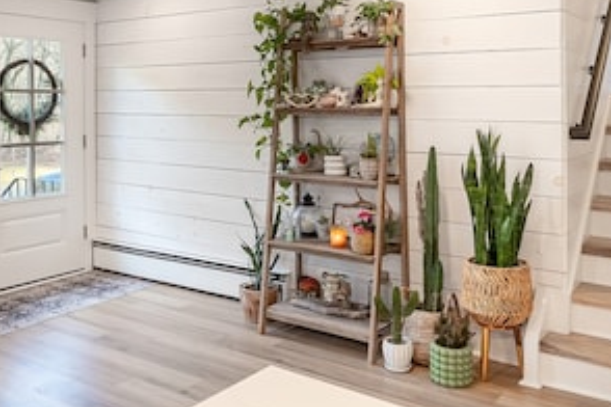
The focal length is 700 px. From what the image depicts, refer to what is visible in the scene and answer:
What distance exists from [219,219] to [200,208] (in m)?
0.18

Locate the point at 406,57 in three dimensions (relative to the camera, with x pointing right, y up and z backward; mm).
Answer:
(536, 797, -3789)

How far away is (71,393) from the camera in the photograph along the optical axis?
324cm

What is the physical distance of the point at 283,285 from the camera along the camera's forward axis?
4.37 m

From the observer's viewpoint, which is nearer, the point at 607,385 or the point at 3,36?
the point at 607,385

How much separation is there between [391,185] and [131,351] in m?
1.68

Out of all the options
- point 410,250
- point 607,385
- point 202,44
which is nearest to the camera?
point 607,385

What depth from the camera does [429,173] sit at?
3.60 m

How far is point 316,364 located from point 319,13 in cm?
193

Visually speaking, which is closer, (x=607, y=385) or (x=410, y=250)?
(x=607, y=385)

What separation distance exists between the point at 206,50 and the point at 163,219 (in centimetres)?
127

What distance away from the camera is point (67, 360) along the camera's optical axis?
11.9 ft

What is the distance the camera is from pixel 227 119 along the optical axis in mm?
4585

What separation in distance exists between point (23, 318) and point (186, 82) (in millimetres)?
1865

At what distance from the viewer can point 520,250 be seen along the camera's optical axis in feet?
11.8

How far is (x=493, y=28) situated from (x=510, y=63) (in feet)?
0.65

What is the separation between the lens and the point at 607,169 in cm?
414

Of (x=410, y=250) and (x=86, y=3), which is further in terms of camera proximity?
(x=86, y=3)

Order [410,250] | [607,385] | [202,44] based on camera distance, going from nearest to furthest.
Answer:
[607,385] < [410,250] < [202,44]

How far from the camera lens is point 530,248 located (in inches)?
140

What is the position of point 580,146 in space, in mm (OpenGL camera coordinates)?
(1445, 313, -3842)

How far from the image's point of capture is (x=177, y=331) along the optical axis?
4121 mm

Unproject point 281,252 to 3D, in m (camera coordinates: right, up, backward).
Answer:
(-0.16, -0.30, -4.43)
